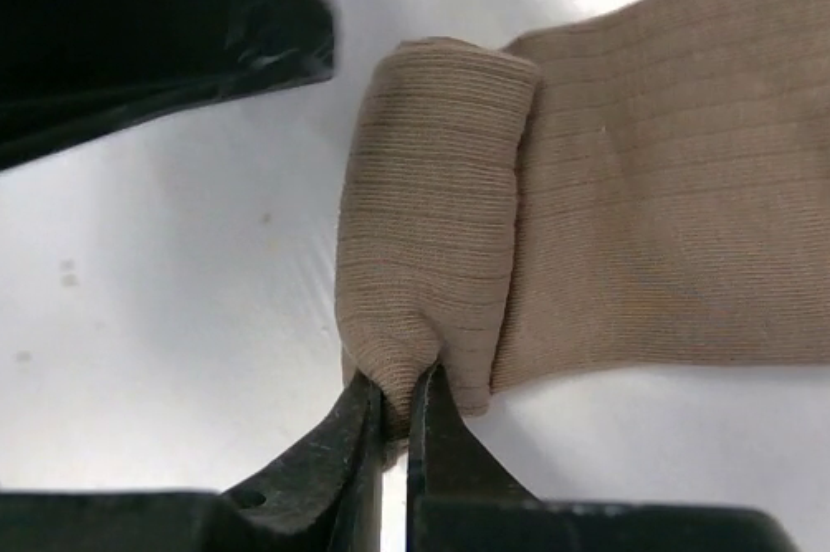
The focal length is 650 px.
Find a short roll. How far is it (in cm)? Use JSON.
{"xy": [430, 218], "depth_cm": 13.2}
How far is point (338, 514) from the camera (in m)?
0.066
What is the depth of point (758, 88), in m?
0.125
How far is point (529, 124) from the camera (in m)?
0.140
